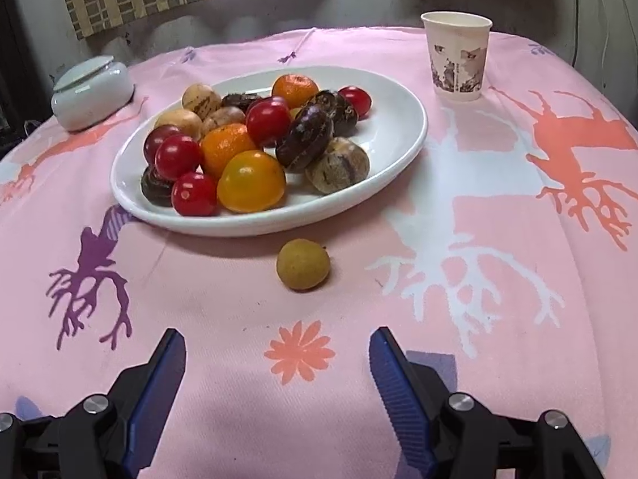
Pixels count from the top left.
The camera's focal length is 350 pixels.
[request] For someone standing across from the camera and looking straight back at it, is the pale ceramic jar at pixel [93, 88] to the right or left of the paper cup?
[reply] right
[request] In which direction, left or right, would the pale ceramic jar travel across the frame if it were brought toward the middle?
[reply] right
[request] Suppose a leash fixed at the camera lets a toy go as far as the pale ceramic jar at most. Could the toy get to the yellow fruit at pixel [304, 262]?
[reply] yes
[request] Assuming the pale ceramic jar and the yellow fruit at pixel [304, 262] were identical in real size, which would cover fewer pixels, the yellow fruit at pixel [304, 262] or the pale ceramic jar?
[reply] the pale ceramic jar
[request] Which appears later when sweeping across the photo from right to left, the yellow fruit at pixel [304, 262] or the paper cup?
[reply] the yellow fruit
[request] With y measured downward from the top of the image, whose center has the lower y number, the paper cup or the yellow fruit at pixel [304, 262]?
[reply] the paper cup
